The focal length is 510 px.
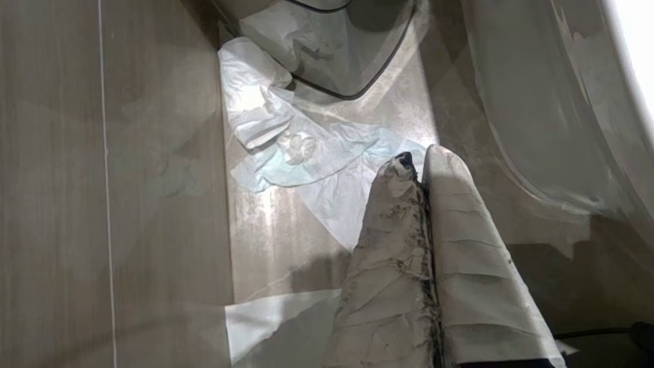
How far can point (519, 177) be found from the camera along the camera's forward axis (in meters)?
0.66

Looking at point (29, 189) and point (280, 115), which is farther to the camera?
point (280, 115)

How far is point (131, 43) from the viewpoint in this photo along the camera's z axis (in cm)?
46.7

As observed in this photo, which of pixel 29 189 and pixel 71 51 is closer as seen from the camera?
pixel 29 189

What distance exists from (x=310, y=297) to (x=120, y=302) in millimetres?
281

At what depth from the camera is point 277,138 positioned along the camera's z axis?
0.66 m

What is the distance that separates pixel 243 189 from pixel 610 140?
502mm

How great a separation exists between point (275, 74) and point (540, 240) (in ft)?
1.32

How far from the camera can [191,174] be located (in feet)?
1.89

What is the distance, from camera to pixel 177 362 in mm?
500

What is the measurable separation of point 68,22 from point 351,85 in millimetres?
340

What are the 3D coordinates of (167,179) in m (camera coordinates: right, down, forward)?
(-0.155, -0.004, 0.518)

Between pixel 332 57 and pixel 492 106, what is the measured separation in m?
0.25

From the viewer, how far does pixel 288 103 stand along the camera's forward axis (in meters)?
0.65

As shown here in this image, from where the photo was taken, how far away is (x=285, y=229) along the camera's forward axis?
67.4cm

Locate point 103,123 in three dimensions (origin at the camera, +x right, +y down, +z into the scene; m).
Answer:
(-0.172, -0.047, 0.414)

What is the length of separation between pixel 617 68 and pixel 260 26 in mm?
376

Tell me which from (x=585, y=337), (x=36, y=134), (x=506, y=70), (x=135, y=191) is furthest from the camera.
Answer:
(x=506, y=70)

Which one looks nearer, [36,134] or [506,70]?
[36,134]

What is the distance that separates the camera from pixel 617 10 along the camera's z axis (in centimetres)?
23.0

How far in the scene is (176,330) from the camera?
503mm

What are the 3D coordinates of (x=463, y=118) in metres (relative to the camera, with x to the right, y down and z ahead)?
(0.185, -0.088, 0.678)

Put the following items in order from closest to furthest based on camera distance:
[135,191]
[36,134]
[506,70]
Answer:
[36,134] < [135,191] < [506,70]
